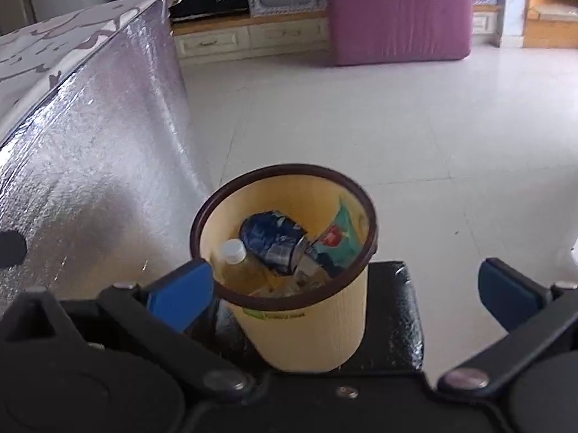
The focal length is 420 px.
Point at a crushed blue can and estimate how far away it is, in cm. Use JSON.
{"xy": [277, 241], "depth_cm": 59.4}
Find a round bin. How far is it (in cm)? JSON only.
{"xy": [313, 331], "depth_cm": 52.4}
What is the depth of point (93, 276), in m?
0.404
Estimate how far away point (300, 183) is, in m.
0.630
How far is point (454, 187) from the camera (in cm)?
134.2
